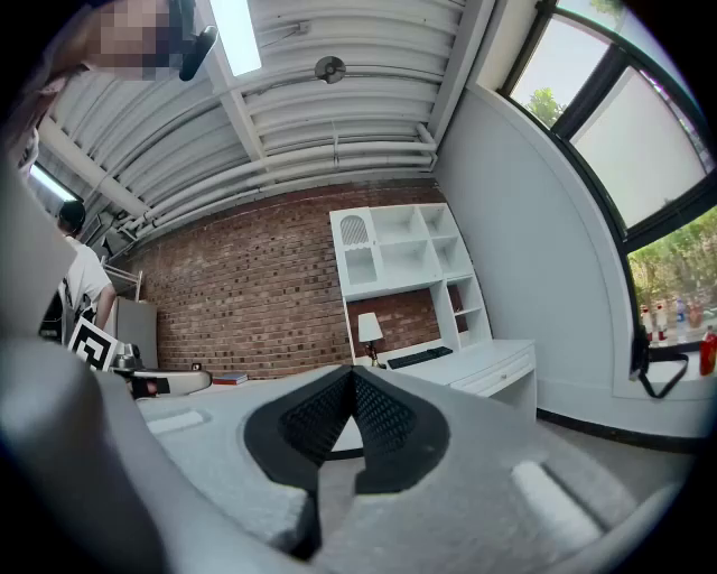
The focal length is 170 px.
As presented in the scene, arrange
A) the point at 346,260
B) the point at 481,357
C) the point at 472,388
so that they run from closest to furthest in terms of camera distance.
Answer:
the point at 472,388
the point at 481,357
the point at 346,260

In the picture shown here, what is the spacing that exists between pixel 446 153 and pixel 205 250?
2.793m

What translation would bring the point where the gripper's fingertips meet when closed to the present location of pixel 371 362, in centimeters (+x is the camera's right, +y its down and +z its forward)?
(13.3, 51.3, 105.1)

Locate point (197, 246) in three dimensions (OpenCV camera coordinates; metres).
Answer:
(-1.771, -0.438, 1.486)

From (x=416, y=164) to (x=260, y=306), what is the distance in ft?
6.973

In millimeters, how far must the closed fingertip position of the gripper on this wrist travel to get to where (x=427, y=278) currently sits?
1126

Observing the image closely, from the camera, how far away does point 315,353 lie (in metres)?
1.262

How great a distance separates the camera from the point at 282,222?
1553 mm

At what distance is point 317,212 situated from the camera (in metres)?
1.585

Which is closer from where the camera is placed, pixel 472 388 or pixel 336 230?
pixel 472 388

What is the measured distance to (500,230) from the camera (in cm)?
100.8

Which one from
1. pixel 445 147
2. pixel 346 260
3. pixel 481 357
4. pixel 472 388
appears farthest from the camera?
pixel 445 147

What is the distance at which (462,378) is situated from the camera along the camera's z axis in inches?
24.21

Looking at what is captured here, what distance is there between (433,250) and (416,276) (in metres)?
0.266

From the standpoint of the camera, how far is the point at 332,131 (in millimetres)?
1390

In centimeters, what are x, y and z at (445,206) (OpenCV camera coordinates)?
(78.6, -67.1, 127.7)

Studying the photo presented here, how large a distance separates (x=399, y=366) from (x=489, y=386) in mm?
523

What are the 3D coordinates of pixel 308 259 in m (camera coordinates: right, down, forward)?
(-0.401, -0.223, 1.456)

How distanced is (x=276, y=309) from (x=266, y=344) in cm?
30.3

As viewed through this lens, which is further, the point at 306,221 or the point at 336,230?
the point at 306,221

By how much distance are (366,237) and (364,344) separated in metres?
0.817

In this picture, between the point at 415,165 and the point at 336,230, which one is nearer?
the point at 336,230

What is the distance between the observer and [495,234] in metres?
1.056

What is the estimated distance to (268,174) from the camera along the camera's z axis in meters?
1.366

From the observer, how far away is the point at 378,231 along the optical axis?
143.2 cm

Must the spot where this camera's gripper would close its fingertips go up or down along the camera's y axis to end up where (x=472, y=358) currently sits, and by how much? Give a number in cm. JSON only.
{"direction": "down", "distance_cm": 36.5}

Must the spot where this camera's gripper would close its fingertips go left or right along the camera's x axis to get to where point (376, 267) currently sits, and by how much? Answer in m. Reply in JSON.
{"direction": "right", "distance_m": 0.158}
